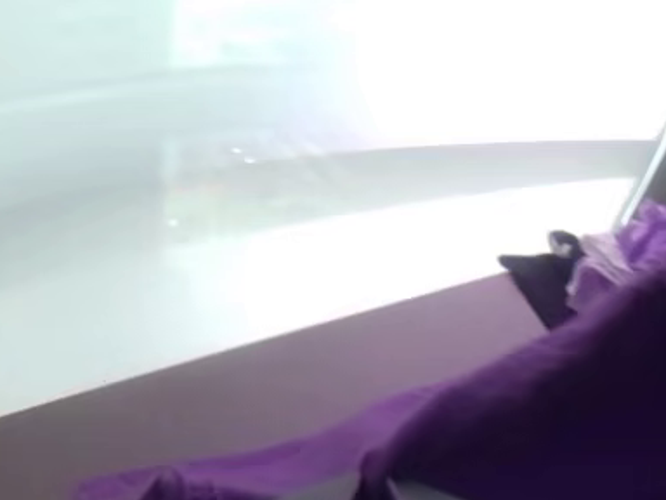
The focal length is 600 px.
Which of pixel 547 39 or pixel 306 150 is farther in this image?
pixel 547 39

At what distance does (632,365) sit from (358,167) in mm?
600

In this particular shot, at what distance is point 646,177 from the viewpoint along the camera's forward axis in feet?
3.838

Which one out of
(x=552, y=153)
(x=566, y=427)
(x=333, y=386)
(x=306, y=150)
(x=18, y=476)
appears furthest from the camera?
(x=552, y=153)

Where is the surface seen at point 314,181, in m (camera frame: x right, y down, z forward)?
(-0.022, -0.080, 0.698)

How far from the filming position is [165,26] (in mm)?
494

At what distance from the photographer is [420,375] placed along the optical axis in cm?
61.5

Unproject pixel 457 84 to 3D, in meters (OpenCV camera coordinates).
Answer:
(0.153, -0.213, 0.728)

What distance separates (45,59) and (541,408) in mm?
477

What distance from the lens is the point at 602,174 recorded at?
106.9 cm

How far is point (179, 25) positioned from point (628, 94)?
31.58 inches

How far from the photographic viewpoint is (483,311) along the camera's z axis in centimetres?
72.5

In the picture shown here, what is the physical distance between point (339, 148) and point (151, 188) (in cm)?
22.2

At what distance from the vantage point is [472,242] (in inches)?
37.39

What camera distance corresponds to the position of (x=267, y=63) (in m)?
0.574

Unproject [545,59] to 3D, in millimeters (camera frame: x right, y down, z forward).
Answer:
(295, -278, 786)

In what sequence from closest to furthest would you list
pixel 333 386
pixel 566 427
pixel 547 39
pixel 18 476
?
pixel 566 427, pixel 18 476, pixel 333 386, pixel 547 39

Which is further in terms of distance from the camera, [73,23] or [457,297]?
[457,297]

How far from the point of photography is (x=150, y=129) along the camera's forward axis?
54.4 cm

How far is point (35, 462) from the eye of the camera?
1.450ft

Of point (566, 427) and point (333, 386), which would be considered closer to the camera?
point (566, 427)

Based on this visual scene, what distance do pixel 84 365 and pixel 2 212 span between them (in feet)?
0.748

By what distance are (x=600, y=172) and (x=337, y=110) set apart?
64.4 centimetres
